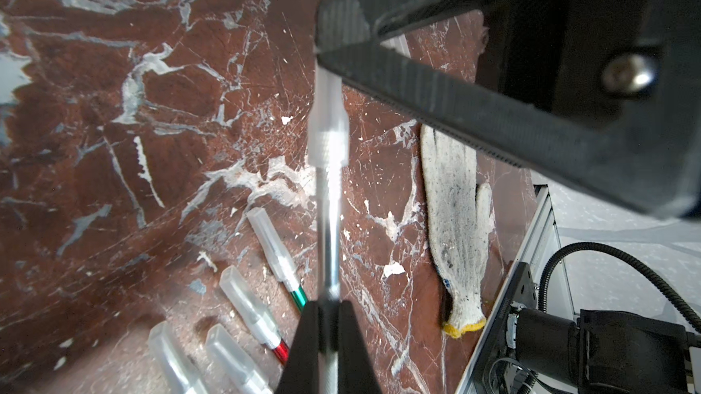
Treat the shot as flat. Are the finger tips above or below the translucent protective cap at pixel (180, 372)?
above
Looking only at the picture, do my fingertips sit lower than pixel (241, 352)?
no
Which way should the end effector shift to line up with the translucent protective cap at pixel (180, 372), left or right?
left
